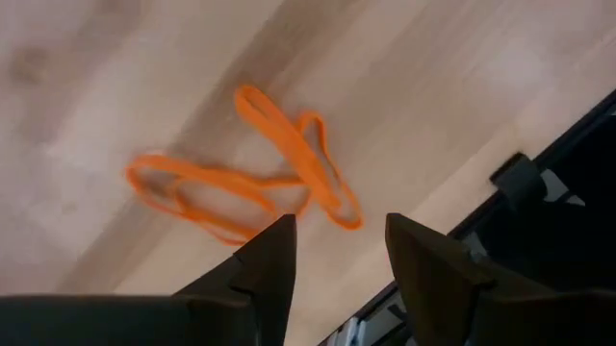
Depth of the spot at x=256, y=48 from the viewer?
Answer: 12.7 centimetres
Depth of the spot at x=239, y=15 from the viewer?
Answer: 11.9 centimetres
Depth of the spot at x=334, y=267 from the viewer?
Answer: 21.1 centimetres
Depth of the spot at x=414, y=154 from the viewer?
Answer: 17.7 centimetres
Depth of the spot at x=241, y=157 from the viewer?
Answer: 15.0 centimetres
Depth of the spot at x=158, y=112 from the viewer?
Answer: 13.0 centimetres
